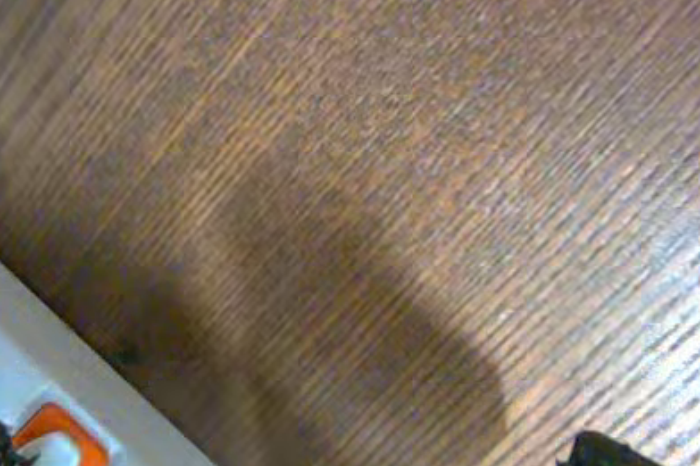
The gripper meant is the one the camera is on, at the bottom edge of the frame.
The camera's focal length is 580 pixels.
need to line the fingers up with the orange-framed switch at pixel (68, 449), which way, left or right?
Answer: left
